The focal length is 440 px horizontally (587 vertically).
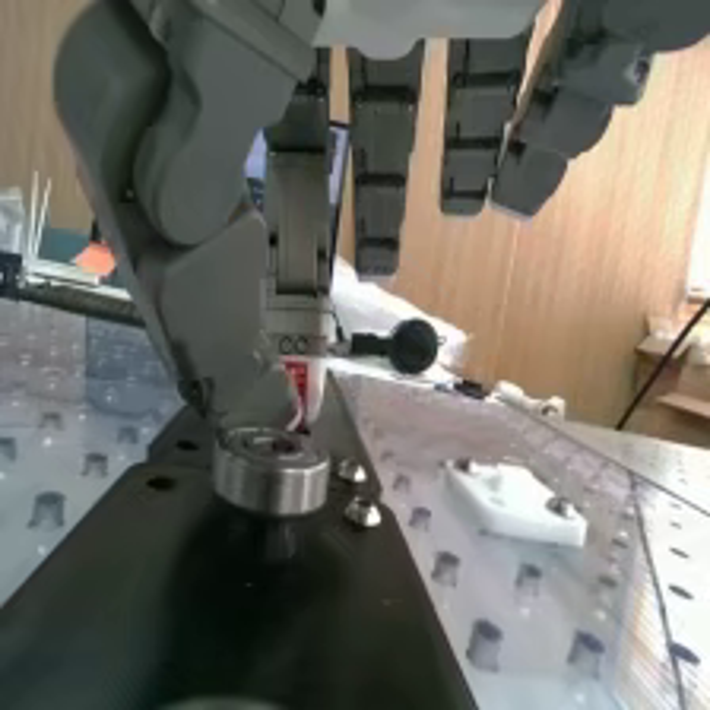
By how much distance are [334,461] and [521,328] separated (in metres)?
2.904

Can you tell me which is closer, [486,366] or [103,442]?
[103,442]

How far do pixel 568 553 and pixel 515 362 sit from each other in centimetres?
287.7

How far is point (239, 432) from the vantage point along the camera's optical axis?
0.094 meters

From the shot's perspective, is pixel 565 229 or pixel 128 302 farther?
pixel 565 229

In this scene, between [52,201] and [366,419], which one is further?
[52,201]

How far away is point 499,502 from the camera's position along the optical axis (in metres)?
0.147

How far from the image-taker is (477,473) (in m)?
0.167

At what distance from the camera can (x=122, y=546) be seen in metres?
0.080

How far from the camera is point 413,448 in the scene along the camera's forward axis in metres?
0.210

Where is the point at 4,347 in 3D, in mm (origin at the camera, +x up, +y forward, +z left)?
(2, 214, 176)

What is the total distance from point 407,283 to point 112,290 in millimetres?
1847

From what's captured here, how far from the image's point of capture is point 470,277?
2.757 metres

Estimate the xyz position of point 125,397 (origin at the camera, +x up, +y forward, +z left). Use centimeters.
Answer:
(-1.4, 18.7, 10.1)

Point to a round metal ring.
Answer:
[274,470]

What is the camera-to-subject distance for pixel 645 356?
9.669 ft

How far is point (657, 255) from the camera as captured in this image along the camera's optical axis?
2.953 meters

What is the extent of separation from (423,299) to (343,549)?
2664 millimetres
